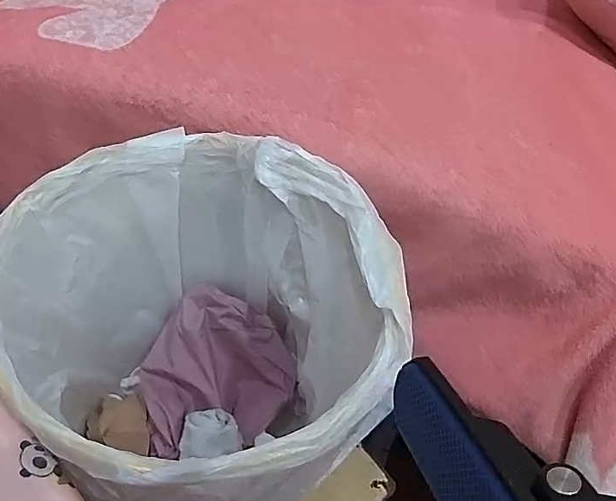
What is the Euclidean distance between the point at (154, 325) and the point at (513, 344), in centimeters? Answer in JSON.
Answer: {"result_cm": 30.3}
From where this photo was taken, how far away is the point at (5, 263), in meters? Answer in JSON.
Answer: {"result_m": 0.279}
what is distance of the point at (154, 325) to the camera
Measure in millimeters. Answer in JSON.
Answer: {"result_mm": 463}
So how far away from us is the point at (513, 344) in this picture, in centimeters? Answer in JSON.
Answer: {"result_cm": 35.5}
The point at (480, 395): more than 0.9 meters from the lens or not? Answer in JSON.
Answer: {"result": false}
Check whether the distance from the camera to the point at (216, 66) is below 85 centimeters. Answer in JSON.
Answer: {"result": true}
